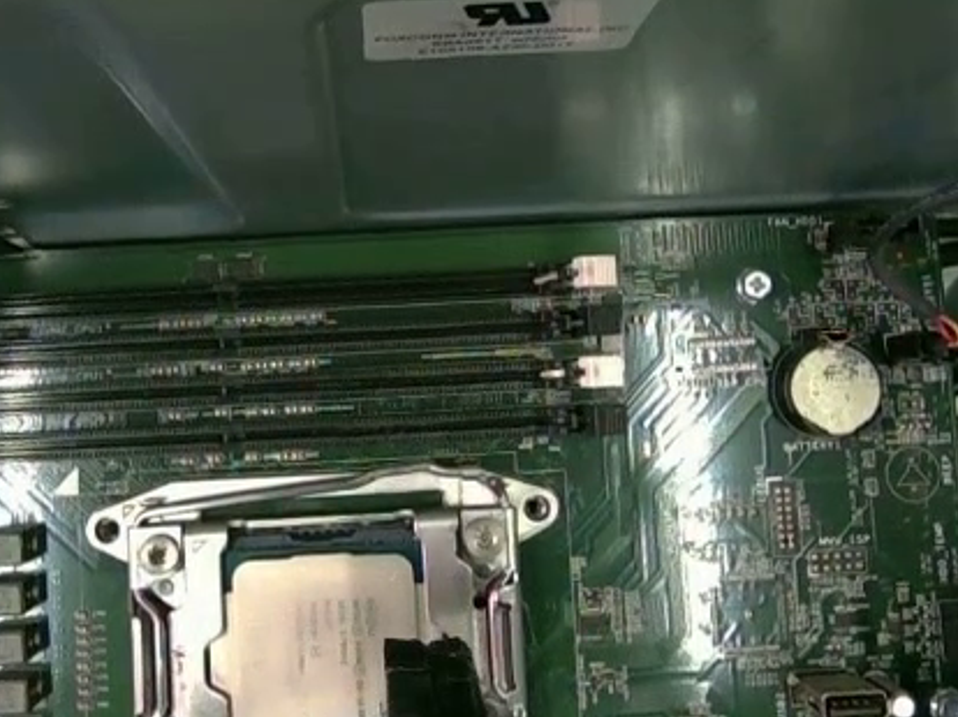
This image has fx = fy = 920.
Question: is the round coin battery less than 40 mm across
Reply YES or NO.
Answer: YES

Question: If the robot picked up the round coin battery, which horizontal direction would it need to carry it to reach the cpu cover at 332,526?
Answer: left

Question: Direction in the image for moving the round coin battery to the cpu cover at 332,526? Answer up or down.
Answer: down

